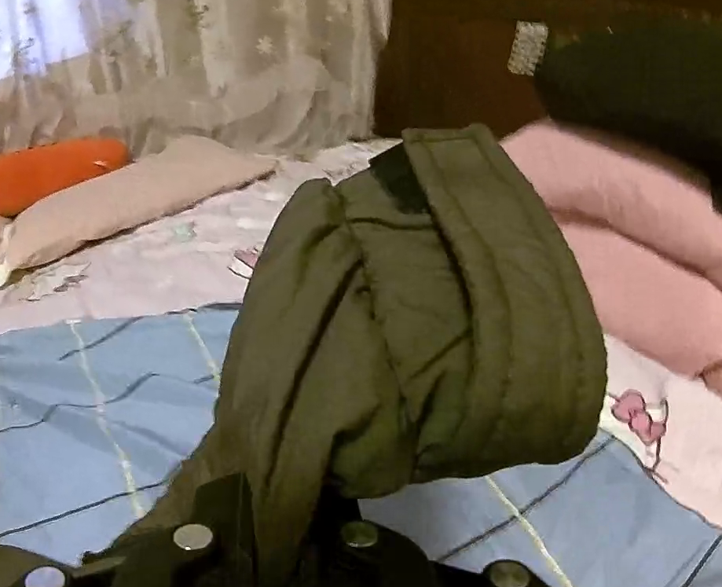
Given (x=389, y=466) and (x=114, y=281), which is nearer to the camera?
(x=389, y=466)

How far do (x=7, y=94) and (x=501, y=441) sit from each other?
149.4cm

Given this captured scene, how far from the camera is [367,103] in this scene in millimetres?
1646

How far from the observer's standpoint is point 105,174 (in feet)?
3.809

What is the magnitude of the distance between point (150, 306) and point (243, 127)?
926mm

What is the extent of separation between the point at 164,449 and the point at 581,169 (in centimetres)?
60.4

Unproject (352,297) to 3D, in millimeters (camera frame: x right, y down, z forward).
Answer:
(-2, 1, 104)

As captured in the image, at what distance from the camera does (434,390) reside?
0.094 meters

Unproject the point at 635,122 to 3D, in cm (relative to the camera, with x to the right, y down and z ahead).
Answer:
(34.2, -20.6, 49.4)

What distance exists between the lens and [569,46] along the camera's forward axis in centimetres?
58.1

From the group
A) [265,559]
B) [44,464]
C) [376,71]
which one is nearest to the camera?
[265,559]

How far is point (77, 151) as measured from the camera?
1.143m

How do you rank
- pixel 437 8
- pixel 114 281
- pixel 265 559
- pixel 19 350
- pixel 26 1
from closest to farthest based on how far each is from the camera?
pixel 265 559
pixel 19 350
pixel 114 281
pixel 26 1
pixel 437 8

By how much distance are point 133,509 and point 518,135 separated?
71.7cm

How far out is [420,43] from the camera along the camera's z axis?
1472mm

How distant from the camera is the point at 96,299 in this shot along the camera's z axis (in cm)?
72.5

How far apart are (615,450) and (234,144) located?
136.2cm

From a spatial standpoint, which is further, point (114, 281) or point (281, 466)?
point (114, 281)

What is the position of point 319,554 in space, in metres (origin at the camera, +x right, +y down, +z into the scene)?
(-0.006, 0.046, 0.076)

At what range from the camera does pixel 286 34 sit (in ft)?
4.593

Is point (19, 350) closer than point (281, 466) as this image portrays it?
No

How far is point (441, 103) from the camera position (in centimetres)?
145.0

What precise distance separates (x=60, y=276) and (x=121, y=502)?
633mm
